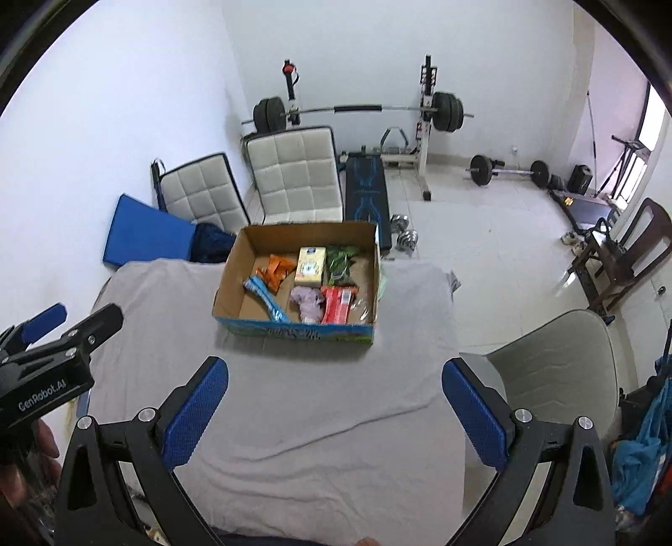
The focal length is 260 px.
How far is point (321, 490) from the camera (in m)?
0.355
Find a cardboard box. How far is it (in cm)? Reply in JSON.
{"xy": [239, 310], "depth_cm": 57.5}
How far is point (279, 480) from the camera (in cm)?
36.7
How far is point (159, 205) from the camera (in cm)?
97.9
